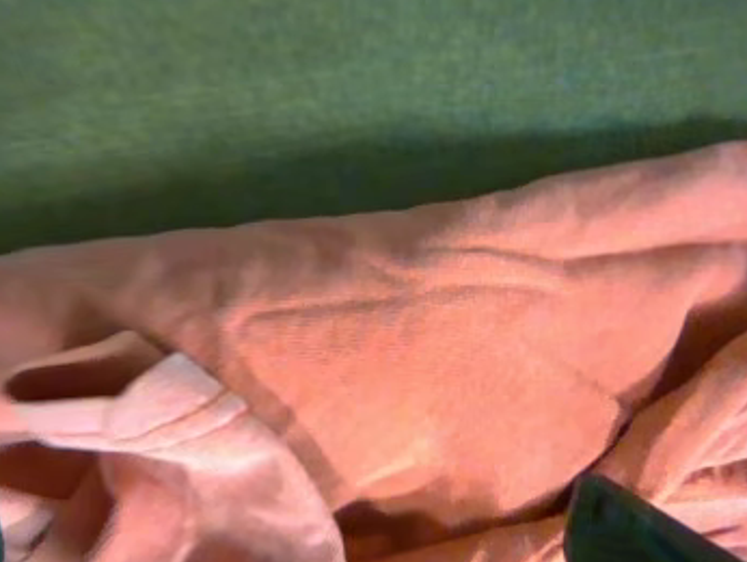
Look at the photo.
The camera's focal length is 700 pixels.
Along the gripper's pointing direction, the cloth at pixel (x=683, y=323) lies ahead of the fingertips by 85 mm.
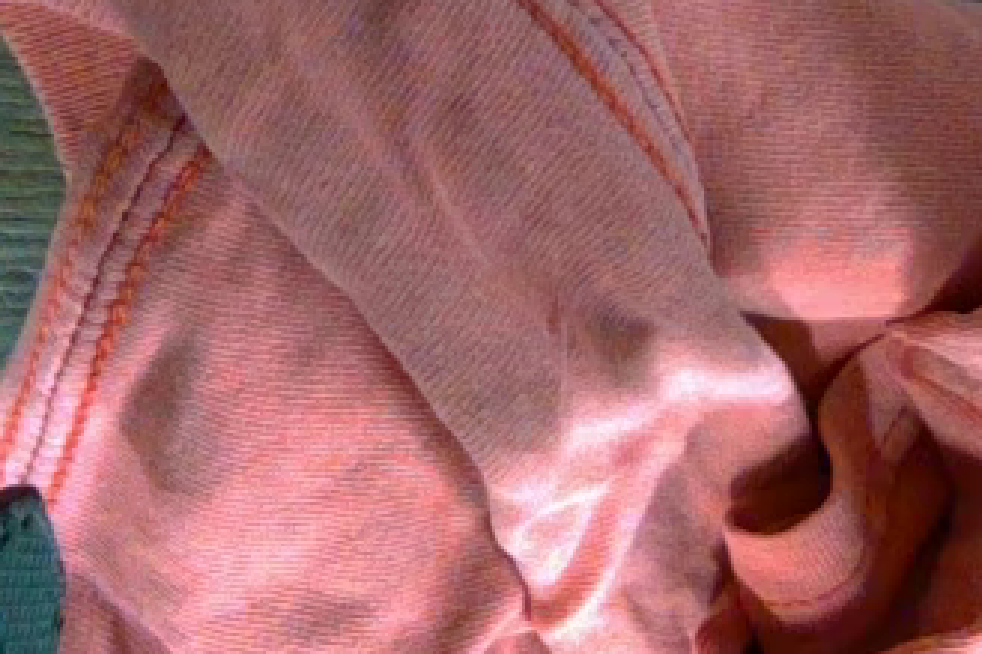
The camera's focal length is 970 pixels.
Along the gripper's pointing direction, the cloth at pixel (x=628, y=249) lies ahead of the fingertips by 10 mm.
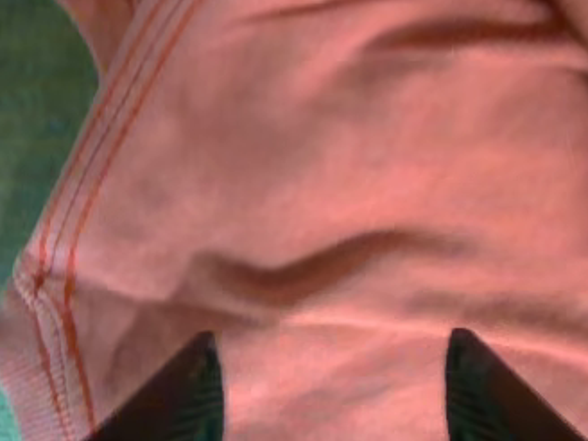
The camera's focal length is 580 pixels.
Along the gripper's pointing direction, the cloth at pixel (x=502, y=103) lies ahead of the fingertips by 61 mm.
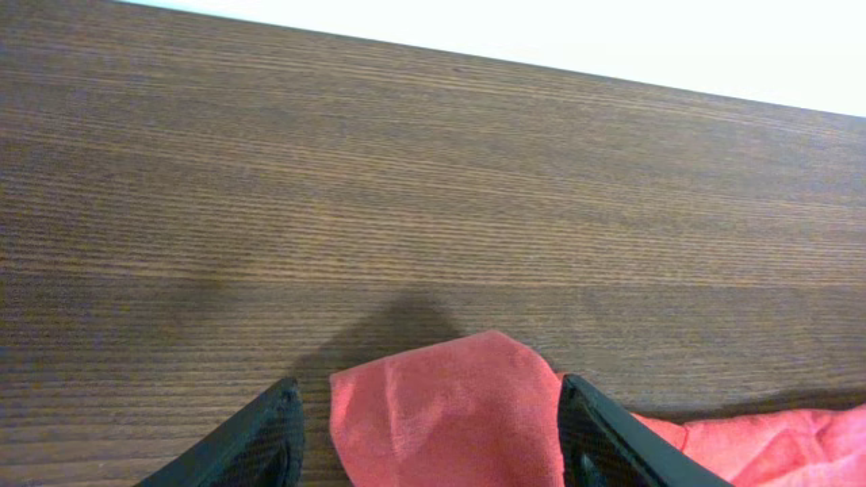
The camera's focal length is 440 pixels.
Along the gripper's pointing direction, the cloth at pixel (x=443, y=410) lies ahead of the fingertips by 41 mm.
